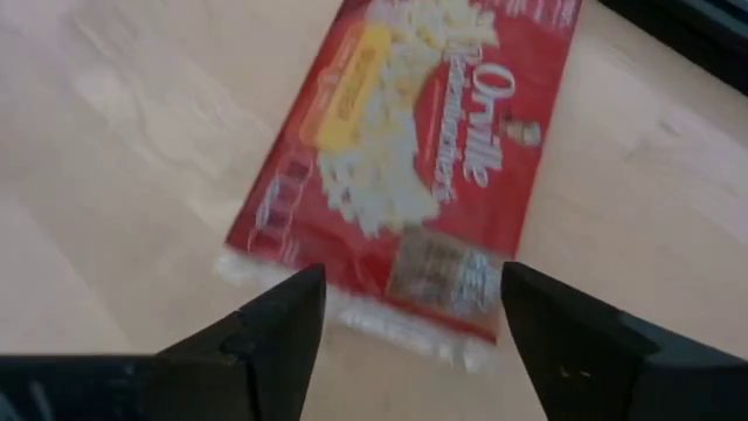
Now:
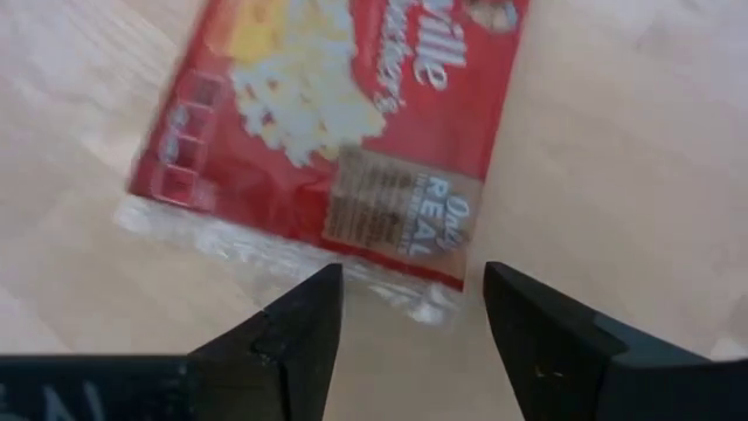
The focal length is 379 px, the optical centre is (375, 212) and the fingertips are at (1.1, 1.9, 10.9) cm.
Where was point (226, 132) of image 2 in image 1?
[310, 205]
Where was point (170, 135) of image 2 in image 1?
[266, 202]
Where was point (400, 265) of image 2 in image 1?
[445, 320]
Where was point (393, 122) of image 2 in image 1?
[445, 208]
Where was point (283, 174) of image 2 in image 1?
[355, 242]
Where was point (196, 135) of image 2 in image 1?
[287, 204]
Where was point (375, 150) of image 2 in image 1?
[431, 229]
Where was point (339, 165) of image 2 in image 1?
[402, 238]
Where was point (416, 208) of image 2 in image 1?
[461, 276]
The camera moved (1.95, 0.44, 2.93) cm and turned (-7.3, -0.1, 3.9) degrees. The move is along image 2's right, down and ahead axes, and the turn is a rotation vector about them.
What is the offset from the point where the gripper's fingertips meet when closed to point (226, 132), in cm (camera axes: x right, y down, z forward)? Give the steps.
Match in image 1: (310, 205)
Lens distortion: small
Corrected for the turn = (310, 205) rotated by (7.3, 0.1, -3.9) degrees = (308, 161)
Shift in x = 308 - 226 = 82 px
Pixels from centre = 308 - 375 = -67 px
Depth = (focal length · move right - pixels from centre · move ahead) / shift = (379 · 1.95 - (-67) · 2.93) / 82 = (739.05 - (-196.31)) / 82 = 935.36 / 82 = 11.4 cm
Right of the camera = (x - centre x) · depth / focal length = (226 - 375) · 11.4 / 379 = -4.5 cm
Down from the camera = (y - centre y) · depth / focal length = (132 - 212) · 11.4 / 379 = -2.4 cm
Offset = (right, down, depth) - fingertips = (-4.5, -2.4, 11.4) - (1.1, 1.9, 10.9) = (-5.6, -4.3, 0.5) cm
Between the fingers? no
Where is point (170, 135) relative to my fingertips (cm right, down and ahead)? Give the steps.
Match in image 1: (266, 202)
Lens distortion: small
Corrected for the turn = (266, 202) rotated by (7.3, 0.1, -3.9) degrees = (264, 161)
Shift in x = 264 - 170 = 94 px
Pixels from centre = 264 - 375 = -111 px
Depth = (focal length · move right - pixels from centre · move ahead) / shift = (379 · 1.95 - (-111) · 2.93) / 94 = (739.05 - (-325.23)) / 94 = 1064.28 / 94 = 11.3 cm
Right of the camera = (x - centre x) · depth / focal length = (170 - 375) · 11.3 / 379 = -6.1 cm
Down from the camera = (y - centre y) · depth / focal length = (135 - 212) · 11.3 / 379 = -2.3 cm
Offset = (right, down, depth) - fingertips = (-6.1, -2.3, 11.3) - (1.1, 1.9, 10.9) = (-7.2, -4.2, 0.4) cm
Between the fingers? no
